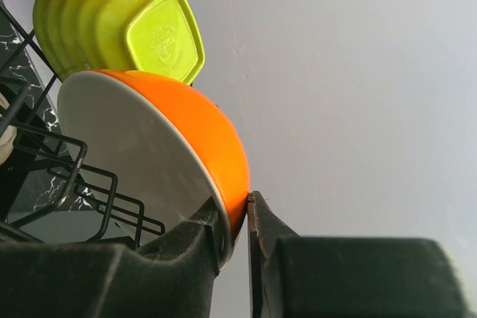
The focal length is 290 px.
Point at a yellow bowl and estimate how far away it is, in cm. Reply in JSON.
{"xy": [117, 34], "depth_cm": 15.8}
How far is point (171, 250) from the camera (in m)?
0.073
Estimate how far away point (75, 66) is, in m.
0.168
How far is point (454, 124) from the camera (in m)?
0.468
